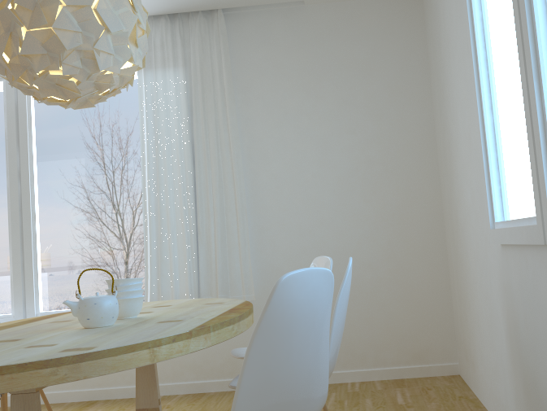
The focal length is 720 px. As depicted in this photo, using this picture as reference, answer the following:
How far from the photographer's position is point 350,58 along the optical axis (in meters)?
5.13

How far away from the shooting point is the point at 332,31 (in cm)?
515

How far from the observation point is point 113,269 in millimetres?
5343

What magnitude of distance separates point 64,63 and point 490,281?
2.16m

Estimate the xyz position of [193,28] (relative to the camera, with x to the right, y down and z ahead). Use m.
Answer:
(-0.58, -1.28, 5.22)

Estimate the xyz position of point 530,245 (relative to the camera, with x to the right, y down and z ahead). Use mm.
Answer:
(935, 145, 2582)

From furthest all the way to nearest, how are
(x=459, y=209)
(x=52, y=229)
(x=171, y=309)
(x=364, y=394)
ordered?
(x=52, y=229)
(x=364, y=394)
(x=459, y=209)
(x=171, y=309)

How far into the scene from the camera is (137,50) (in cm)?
293

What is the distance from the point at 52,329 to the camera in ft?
8.94

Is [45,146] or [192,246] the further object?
[45,146]

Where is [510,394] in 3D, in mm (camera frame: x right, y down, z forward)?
(1061, 842, 3202)

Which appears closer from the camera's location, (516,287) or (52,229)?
(516,287)

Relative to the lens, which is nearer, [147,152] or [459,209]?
[459,209]

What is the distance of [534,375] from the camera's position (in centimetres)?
271

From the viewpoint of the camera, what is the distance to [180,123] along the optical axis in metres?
5.17

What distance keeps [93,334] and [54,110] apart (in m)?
3.43

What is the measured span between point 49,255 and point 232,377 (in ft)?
5.32

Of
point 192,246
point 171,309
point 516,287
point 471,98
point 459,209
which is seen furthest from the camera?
point 192,246

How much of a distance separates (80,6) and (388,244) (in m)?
2.97

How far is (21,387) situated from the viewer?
1.82 metres

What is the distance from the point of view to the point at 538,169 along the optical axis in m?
2.19

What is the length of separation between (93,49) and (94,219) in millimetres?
2827

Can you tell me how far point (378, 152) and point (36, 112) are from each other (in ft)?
8.45
